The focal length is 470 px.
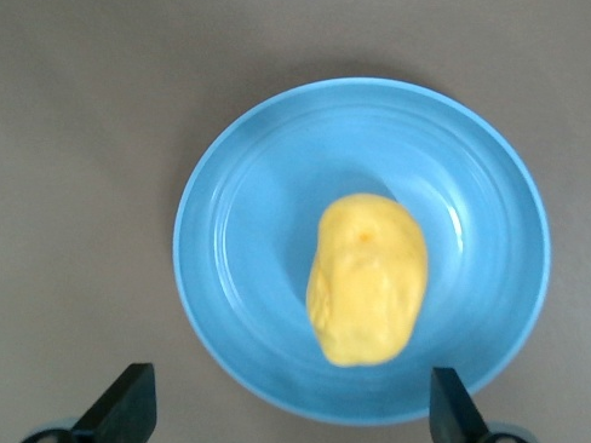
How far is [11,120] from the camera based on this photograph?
0.27 m

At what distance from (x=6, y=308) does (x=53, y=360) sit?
4.5cm

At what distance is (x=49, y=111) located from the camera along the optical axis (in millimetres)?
269

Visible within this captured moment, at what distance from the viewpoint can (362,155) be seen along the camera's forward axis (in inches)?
9.71

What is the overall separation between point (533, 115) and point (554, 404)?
0.18 metres

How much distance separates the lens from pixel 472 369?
26.3 centimetres

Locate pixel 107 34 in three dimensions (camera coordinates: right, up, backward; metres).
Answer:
(-0.099, 0.099, -0.251)

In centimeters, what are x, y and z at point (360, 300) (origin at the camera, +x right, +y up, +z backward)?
(3.1, -3.7, -22.1)

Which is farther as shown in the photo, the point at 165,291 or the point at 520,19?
the point at 165,291

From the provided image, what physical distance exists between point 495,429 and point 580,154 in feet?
0.59

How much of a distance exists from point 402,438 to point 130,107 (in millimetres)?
267

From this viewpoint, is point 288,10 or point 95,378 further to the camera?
point 95,378

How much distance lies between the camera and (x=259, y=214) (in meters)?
0.26

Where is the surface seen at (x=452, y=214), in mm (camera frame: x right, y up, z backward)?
(86, 4, -250)

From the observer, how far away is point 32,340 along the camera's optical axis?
320mm

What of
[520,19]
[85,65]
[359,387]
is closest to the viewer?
[520,19]

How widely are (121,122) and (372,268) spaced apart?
160mm

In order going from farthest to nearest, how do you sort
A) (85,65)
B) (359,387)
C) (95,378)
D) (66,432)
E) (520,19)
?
(95,378), (359,387), (85,65), (520,19), (66,432)

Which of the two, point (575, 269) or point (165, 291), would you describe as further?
point (165, 291)

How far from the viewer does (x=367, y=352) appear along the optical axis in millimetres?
232

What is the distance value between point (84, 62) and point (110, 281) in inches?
5.11

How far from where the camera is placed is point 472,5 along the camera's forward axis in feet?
0.73

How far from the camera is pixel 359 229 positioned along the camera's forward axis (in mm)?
225
